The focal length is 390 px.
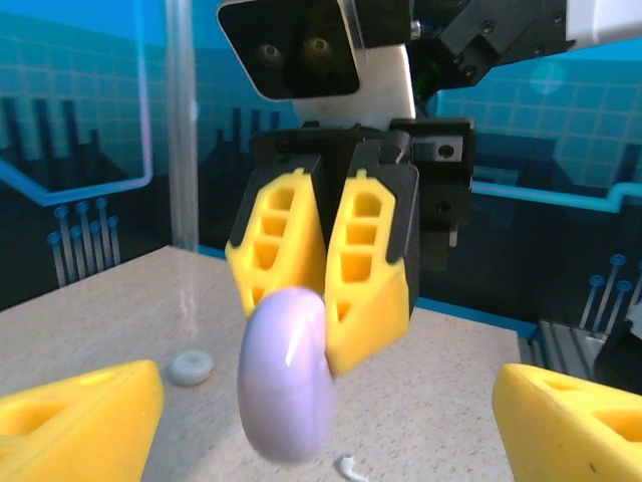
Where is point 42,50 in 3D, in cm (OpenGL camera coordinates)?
(-40.2, 27.3, -55.7)

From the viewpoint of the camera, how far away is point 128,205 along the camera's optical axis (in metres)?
0.74

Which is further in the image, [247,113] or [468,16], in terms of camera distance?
[247,113]

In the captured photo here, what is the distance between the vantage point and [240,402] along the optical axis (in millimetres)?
98

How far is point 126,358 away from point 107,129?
0.41 metres

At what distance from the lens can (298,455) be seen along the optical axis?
0.10 m

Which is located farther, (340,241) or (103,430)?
(340,241)

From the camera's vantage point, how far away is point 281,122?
0.74m

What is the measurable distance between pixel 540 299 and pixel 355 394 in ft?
1.26

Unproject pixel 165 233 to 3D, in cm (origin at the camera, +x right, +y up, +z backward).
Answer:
(-33.8, 1.5, -84.3)

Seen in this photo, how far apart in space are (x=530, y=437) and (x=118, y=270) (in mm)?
762

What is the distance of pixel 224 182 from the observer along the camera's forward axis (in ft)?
2.70

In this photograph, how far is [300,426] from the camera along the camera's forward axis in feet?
0.32

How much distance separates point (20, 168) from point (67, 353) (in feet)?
0.92

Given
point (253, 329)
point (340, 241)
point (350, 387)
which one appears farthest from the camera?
point (350, 387)

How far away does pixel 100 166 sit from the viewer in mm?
675

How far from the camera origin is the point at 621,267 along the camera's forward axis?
0.58m

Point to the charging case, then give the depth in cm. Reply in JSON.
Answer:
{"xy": [286, 377], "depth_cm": 9.5}
